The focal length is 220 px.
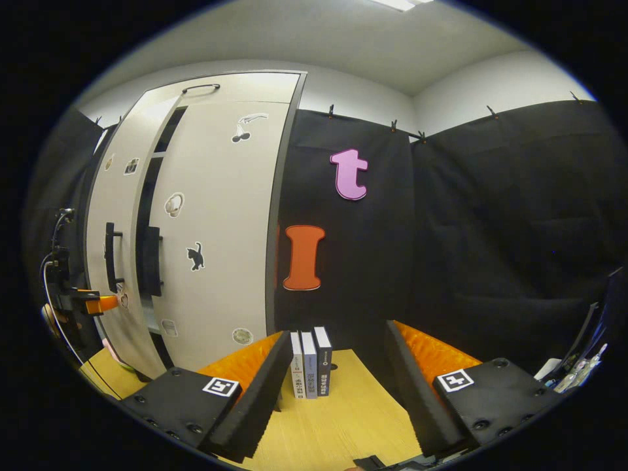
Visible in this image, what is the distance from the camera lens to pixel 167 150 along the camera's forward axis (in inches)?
13.08

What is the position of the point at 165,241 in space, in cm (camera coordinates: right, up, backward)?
(-28.2, -0.9, -32.4)

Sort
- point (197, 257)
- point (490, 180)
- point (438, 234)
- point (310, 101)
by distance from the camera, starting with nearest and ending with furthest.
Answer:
point (197, 257) → point (490, 180) → point (438, 234) → point (310, 101)

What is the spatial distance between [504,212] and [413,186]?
56.5 cm

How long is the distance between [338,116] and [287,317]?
4.281ft

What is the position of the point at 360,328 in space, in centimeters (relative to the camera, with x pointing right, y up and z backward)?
(23.8, -55.7, -98.0)

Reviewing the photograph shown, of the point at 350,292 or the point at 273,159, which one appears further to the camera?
the point at 350,292

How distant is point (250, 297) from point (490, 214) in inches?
35.87

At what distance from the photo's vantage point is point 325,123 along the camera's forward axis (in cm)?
106.1

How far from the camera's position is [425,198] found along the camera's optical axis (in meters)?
0.99

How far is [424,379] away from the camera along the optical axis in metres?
0.06

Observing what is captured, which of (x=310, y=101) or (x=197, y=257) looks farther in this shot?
(x=310, y=101)

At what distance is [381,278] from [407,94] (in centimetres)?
200.4

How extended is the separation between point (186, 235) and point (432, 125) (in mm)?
1724

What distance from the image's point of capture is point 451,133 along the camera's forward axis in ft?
2.73

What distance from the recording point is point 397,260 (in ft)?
3.33

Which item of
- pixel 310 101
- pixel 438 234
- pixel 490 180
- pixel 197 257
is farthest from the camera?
pixel 310 101

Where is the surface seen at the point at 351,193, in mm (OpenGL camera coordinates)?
(186, 238, -1018)

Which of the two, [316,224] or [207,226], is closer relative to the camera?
[207,226]

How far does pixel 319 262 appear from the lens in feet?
3.21

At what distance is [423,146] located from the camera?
1025mm

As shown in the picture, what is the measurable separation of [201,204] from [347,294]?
83.7 cm

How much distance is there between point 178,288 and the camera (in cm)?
32.6
